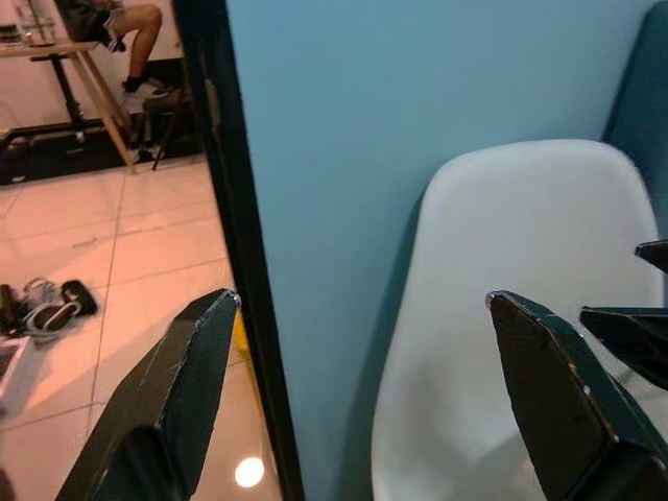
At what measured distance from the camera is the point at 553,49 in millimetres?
413

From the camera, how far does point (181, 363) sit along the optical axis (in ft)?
0.25

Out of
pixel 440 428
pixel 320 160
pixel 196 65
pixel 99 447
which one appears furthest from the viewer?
pixel 440 428

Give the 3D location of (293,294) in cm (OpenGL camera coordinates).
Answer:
(-4.7, -4.8, -46.0)

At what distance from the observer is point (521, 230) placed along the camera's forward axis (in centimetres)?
45.9

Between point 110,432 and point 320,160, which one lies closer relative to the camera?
point 110,432

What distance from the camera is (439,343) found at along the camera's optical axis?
46.9cm

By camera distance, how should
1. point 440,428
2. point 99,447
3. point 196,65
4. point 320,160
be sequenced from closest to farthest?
point 99,447 < point 196,65 < point 320,160 < point 440,428

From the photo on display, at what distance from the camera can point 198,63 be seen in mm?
320

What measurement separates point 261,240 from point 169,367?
34.2 centimetres

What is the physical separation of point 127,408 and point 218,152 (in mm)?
320

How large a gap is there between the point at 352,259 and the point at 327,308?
0.219ft

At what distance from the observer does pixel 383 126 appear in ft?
1.30

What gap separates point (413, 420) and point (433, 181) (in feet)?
0.88

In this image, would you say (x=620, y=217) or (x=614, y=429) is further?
(x=620, y=217)

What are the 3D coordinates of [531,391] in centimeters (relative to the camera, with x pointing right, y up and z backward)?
(4.0, -2.9, -8.7)

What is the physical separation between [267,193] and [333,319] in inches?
7.03

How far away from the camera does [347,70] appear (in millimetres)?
358

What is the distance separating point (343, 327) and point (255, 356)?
4.37 inches

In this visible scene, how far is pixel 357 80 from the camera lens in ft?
1.20

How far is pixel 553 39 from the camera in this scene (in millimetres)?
407

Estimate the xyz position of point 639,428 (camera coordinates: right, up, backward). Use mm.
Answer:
(46, -27, -65)

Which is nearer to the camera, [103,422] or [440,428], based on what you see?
[103,422]
